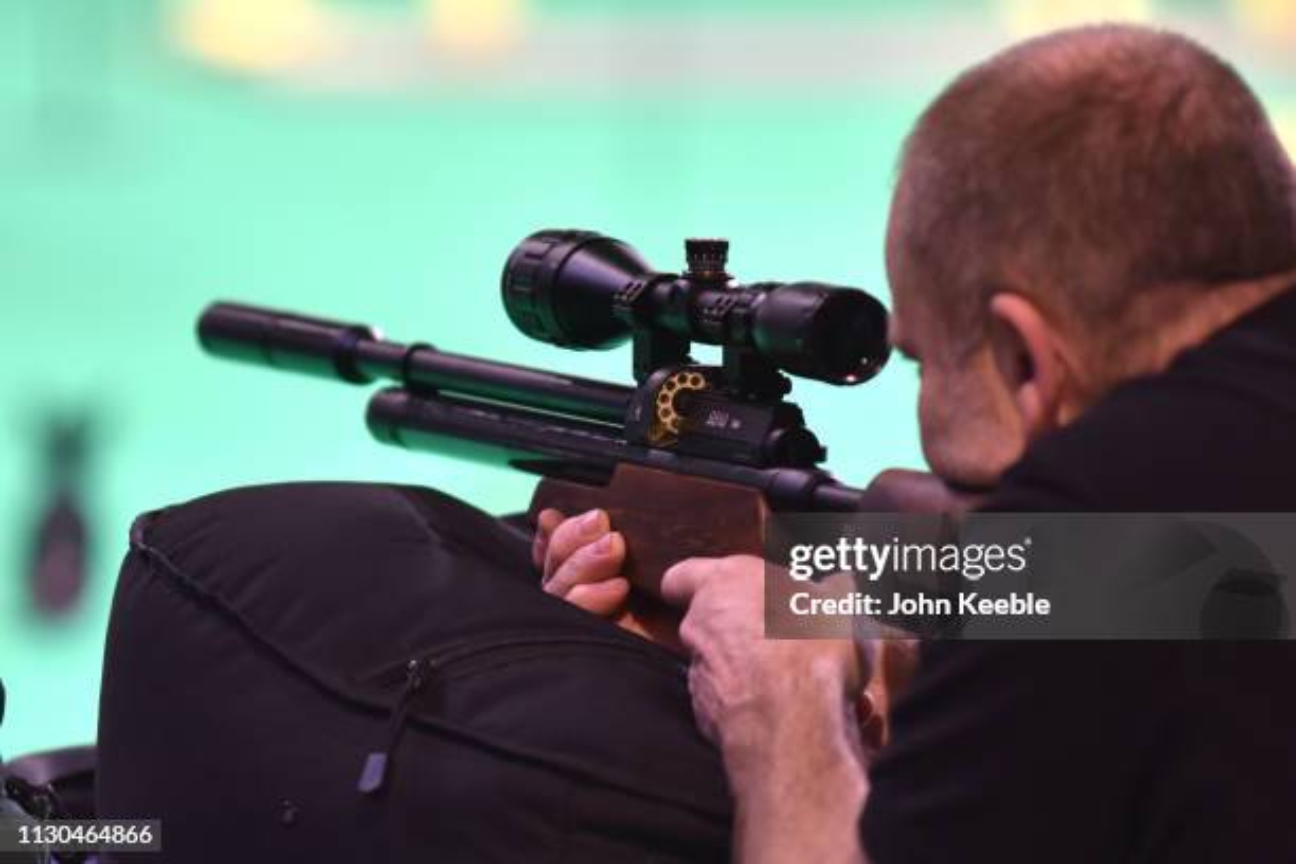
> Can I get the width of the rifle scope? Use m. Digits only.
0.06
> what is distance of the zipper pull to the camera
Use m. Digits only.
1.72
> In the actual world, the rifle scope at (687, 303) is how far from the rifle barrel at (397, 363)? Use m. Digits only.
0.29
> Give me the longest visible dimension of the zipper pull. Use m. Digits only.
0.08
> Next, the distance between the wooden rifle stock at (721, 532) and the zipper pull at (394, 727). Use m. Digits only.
0.23
